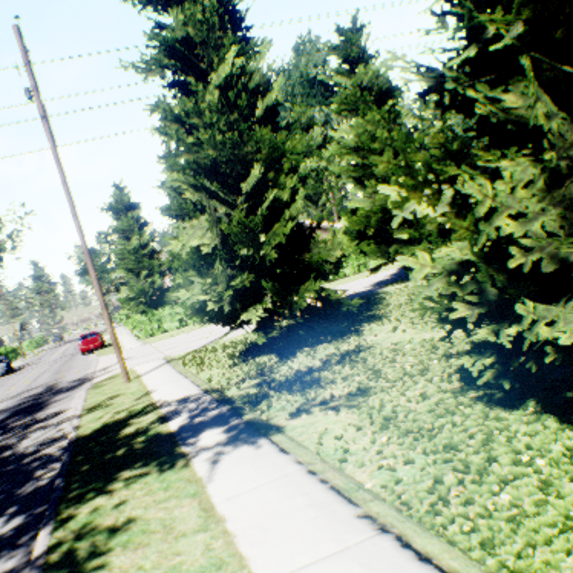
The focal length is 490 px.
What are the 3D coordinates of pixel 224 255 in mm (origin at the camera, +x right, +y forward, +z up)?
(-1746, 13359, 814)

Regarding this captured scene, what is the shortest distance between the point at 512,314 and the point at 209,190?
9.71m

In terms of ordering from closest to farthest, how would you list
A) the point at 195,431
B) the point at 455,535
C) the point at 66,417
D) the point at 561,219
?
the point at 455,535 < the point at 561,219 < the point at 195,431 < the point at 66,417

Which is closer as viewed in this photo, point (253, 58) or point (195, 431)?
point (195, 431)

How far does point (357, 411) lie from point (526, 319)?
3.66 meters

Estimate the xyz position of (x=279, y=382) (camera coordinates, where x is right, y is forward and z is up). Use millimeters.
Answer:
(-193, 10758, -2150)

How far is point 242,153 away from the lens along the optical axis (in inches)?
504

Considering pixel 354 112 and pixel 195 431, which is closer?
pixel 195 431

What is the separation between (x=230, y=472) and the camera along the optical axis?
6131mm

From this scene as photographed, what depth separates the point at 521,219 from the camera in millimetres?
4611

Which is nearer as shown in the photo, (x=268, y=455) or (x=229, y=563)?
(x=229, y=563)

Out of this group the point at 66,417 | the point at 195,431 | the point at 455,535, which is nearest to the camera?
the point at 455,535

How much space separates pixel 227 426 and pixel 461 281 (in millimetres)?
4570

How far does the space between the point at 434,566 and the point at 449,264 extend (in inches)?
118

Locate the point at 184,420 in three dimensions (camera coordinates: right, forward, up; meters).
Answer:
(-2.03, 9.28, -2.65)

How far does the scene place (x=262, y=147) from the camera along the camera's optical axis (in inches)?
499

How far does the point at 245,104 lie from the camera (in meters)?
13.9

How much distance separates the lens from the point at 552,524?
151 inches

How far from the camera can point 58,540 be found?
5.30 m

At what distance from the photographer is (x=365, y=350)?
11874mm

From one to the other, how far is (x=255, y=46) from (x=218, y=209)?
4.08 meters

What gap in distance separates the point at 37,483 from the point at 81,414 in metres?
4.74

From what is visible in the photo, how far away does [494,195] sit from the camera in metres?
4.42
